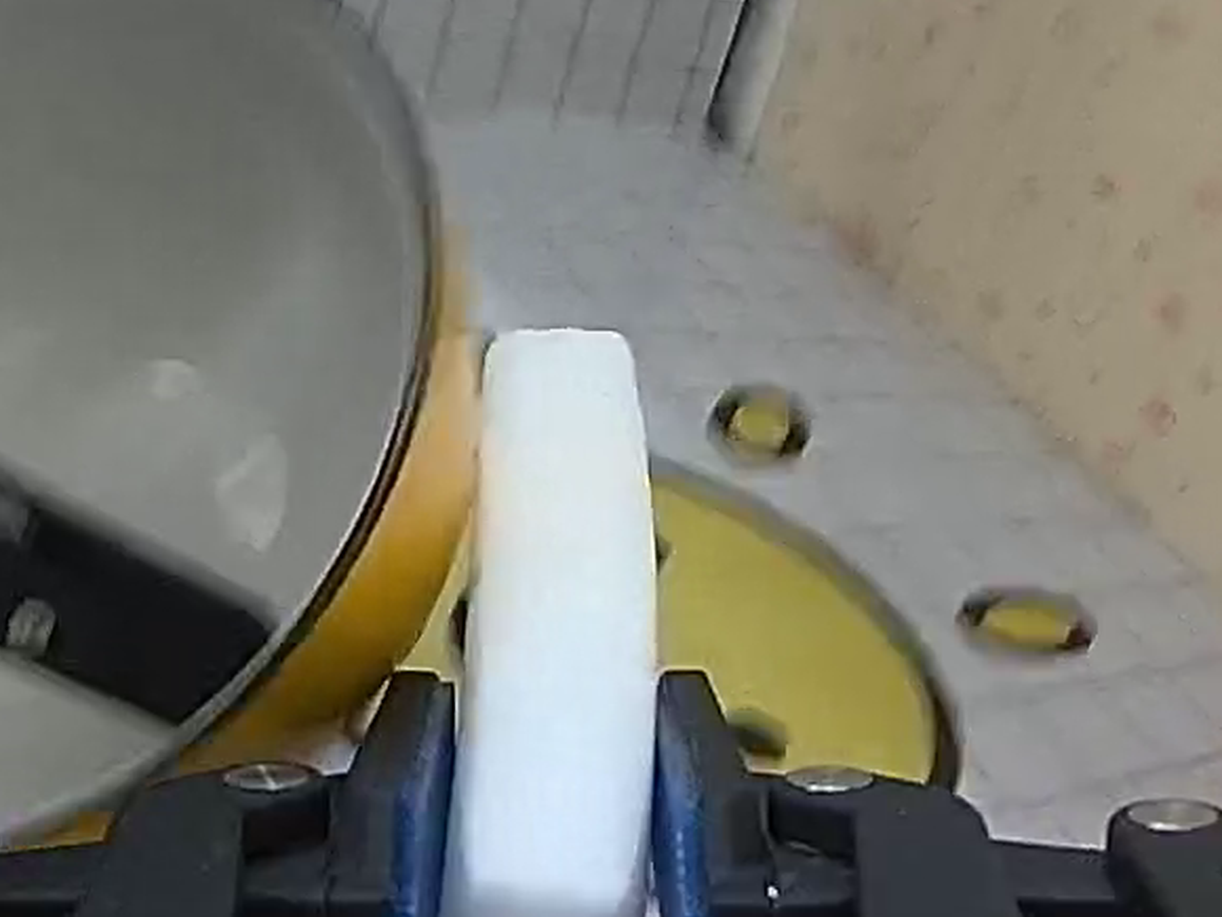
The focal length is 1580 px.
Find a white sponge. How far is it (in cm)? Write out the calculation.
Position in the image: (555, 684)
Edge pixels: (459, 726), (652, 746)
Apparent span = √((652 - 459)² + (746 - 726)²) = 194 px
Physical span ≈ 1.5 cm
Distance = focal length · physical span / apparent span = 1580 · 1.5 / 194 = 12.2 cm
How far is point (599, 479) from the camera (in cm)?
13.9
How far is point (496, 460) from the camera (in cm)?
14.3
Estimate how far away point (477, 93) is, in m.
0.463
